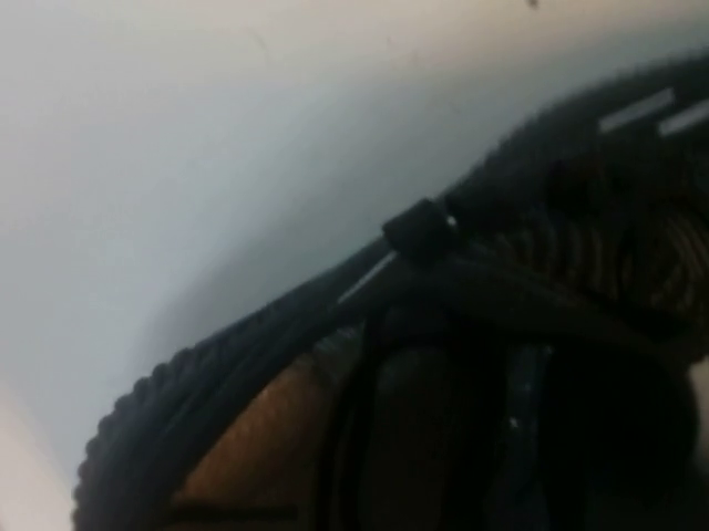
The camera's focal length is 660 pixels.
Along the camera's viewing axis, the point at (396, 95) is 217 mm out.
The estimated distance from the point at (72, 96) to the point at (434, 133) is 122 mm.
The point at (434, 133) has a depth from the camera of 216 mm.
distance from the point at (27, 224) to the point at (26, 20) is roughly 69 mm
